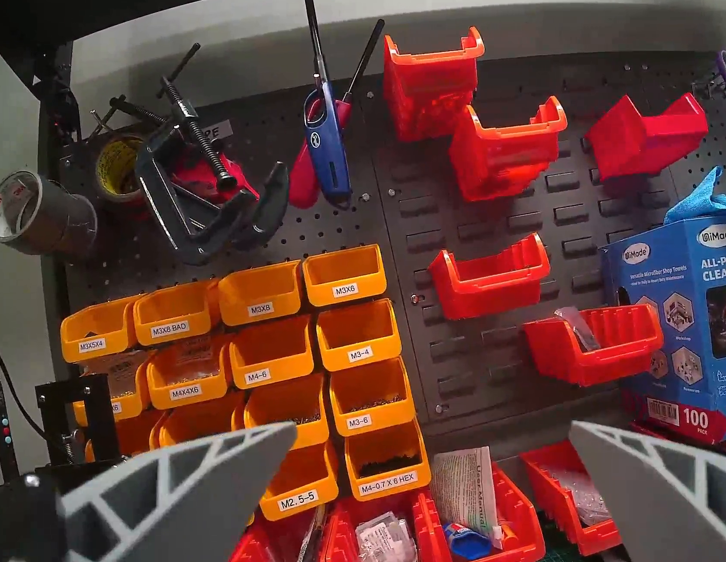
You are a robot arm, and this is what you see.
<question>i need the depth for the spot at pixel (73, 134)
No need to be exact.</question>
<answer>Roughly 695 mm</answer>
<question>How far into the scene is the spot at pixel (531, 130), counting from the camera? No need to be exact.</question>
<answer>Roughly 428 mm</answer>
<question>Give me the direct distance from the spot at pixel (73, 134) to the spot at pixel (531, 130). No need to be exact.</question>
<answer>Roughly 722 mm</answer>
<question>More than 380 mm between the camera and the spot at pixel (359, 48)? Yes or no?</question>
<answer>Yes</answer>
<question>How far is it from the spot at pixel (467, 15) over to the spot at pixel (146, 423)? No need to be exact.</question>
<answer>Roughly 852 mm</answer>
